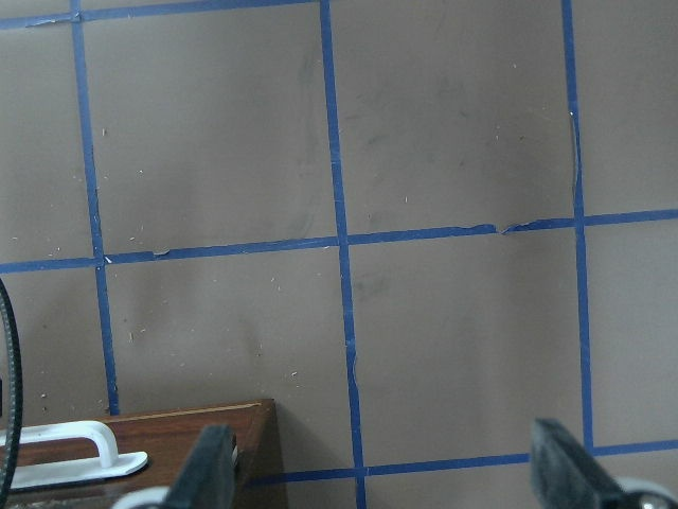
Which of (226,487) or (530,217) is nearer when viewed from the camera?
(226,487)

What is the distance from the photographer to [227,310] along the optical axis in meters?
0.50

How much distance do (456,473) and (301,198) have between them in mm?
324

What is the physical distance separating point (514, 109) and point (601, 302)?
21.4 cm

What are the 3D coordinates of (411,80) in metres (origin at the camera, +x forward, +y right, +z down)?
(0.484, 0.070, -0.173)

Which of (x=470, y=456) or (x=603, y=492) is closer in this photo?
(x=603, y=492)

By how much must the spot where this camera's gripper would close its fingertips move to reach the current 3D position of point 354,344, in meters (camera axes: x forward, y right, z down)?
(0.339, 0.002, 0.031)

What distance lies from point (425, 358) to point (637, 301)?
22.4 cm

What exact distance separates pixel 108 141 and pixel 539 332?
0.47 metres

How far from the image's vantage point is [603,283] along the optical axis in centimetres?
49.9

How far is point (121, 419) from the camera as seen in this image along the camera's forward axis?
49.1cm

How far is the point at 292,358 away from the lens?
50.0 cm

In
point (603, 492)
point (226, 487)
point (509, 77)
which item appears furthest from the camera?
point (509, 77)

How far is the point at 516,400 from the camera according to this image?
50.5 cm

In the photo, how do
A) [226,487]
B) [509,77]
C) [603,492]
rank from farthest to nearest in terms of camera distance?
[509,77] → [226,487] → [603,492]

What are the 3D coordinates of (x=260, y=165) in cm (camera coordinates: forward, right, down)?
(48.8, -8.0, -9.0)

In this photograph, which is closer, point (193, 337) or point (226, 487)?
point (226, 487)

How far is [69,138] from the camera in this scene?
48.5 cm

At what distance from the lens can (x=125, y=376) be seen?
49.9 centimetres

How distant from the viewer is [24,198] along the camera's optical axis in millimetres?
488

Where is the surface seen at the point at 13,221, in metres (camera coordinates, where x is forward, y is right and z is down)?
(0.489, -0.326, -0.035)

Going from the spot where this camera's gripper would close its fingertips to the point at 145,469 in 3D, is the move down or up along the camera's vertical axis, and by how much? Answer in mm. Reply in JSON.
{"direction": "down", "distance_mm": 112}

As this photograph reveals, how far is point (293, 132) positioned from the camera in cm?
48.7

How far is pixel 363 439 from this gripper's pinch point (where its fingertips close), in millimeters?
370

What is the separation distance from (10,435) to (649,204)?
0.58m

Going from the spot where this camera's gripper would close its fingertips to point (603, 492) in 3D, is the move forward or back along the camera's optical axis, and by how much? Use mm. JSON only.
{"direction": "back", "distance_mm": 52}

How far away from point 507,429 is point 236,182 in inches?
14.73
